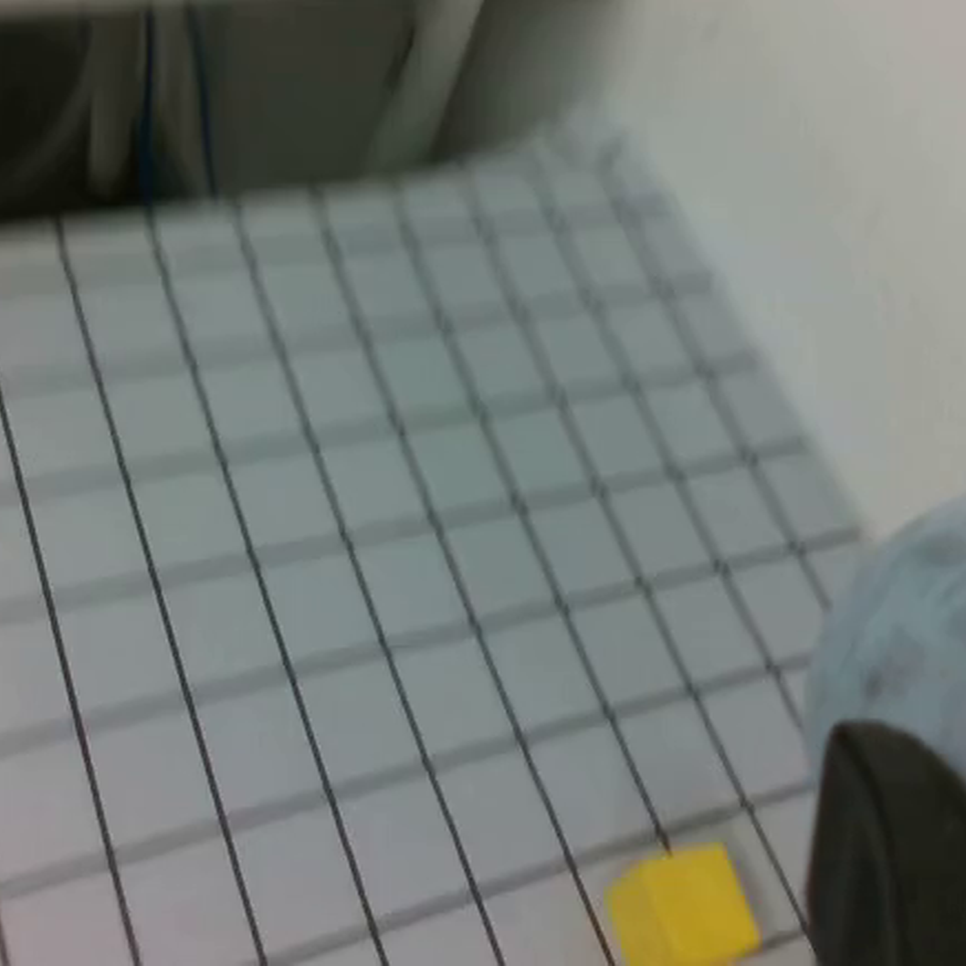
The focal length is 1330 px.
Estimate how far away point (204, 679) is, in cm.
46.8
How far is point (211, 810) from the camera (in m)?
0.44
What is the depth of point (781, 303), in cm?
60.3
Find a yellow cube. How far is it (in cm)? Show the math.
Pixel: (677, 909)
Edge pixels: (618, 934), (741, 893)
Span in the image = √((741 - 618)² + (934 - 893)²) = 130 px
Actual span ≈ 4.5 cm
Distance = focal length · actual span / span in the image = 1330 · 4.5 / 130 = 46.0 cm
